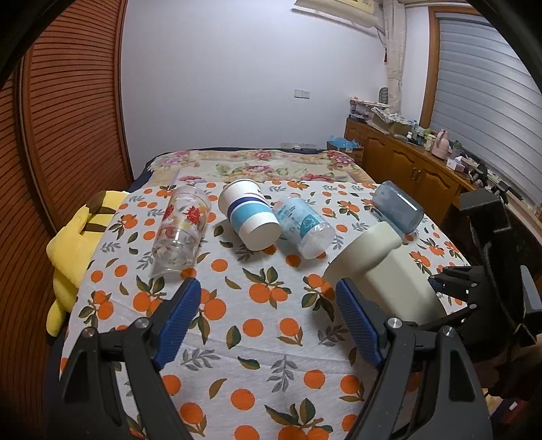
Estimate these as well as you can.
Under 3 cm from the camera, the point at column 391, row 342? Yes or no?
No
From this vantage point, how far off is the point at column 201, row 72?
Approximately 151 cm
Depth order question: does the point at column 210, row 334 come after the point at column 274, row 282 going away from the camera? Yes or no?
No
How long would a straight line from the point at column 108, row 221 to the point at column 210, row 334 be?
Approximately 46 cm
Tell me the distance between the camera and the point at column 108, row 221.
Approximately 43 cm
